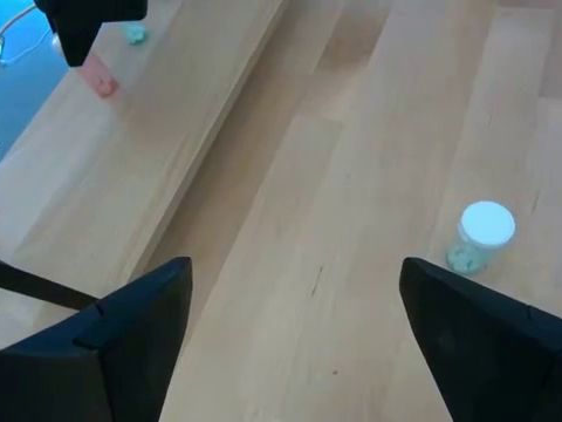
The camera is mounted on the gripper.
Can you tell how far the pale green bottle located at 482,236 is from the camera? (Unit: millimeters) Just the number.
211
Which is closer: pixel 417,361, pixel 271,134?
pixel 417,361
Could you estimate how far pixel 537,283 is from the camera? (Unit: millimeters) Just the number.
251
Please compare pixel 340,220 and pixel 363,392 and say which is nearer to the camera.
pixel 363,392
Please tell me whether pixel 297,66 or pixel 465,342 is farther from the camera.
pixel 297,66
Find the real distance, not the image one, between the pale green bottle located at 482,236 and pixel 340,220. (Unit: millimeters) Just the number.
108
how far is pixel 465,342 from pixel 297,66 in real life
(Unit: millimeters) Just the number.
348
